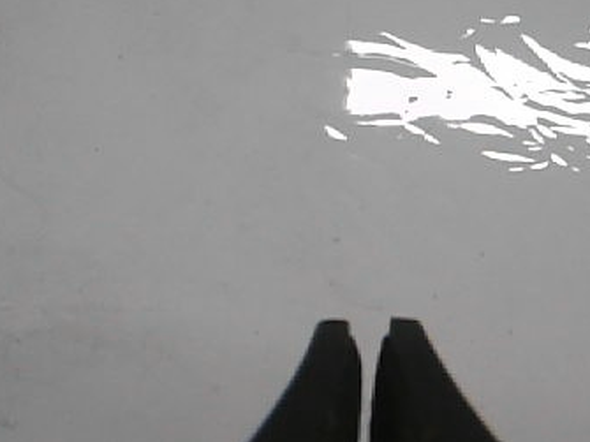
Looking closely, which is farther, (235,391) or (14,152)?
(14,152)

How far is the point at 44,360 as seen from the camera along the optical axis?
230 millimetres

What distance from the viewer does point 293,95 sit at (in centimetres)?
24.9

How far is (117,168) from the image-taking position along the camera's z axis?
0.801ft

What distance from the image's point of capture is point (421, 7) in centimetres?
25.6

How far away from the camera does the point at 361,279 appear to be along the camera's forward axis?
0.23 metres

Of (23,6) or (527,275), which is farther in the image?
(23,6)

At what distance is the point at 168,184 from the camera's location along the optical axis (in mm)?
242

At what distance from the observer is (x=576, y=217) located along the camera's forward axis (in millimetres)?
236

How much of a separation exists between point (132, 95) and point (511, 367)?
0.420 ft

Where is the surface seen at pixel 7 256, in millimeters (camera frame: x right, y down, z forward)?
(-74, 9, 238)

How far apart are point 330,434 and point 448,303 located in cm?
15.0

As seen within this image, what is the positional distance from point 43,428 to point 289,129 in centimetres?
9.8

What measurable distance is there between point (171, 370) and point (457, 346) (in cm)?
7.3

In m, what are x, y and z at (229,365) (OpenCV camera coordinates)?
(-0.016, 0.036, 0.228)

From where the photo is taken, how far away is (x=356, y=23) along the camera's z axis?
10.03 inches

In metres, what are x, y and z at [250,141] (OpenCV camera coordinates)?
(-0.012, -0.022, 0.245)

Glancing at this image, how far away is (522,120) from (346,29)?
5.9 cm

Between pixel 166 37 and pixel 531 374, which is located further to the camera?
pixel 166 37

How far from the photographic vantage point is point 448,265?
233 mm

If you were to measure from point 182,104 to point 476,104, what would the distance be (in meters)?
0.09
